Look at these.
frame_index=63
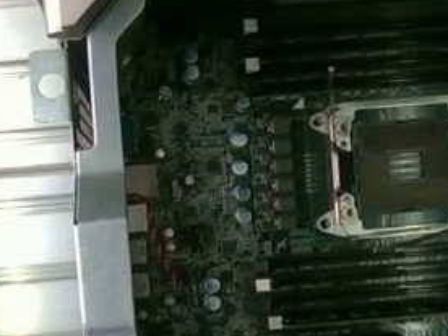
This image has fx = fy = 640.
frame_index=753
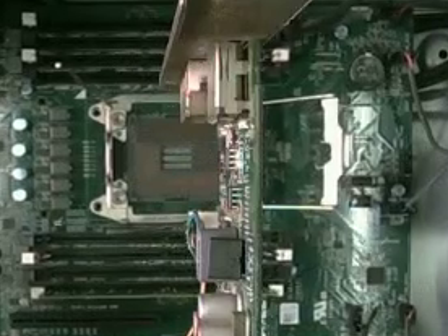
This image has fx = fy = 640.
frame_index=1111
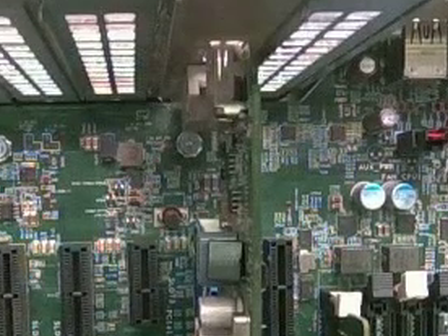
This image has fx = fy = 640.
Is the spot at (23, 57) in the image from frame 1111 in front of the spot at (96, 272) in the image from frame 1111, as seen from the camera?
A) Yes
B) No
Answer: A
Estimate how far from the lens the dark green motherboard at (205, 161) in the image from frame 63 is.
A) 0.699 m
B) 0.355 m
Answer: B
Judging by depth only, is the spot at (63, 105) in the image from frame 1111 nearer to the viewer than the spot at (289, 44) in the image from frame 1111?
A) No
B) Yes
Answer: A
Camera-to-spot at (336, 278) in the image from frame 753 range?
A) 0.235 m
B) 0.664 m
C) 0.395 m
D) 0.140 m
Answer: C
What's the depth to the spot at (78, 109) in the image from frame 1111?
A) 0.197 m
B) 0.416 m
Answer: A
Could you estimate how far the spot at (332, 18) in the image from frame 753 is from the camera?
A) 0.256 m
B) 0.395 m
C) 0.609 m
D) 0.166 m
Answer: B
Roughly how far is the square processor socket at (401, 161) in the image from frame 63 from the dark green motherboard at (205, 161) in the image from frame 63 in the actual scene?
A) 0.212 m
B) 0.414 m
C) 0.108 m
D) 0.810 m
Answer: C
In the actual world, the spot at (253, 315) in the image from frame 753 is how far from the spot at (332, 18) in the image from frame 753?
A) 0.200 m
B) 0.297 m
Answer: B
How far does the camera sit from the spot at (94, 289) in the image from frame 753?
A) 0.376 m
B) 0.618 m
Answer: A
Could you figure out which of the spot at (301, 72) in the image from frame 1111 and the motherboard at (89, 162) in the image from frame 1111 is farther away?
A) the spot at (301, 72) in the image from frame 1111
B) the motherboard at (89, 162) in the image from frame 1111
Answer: B
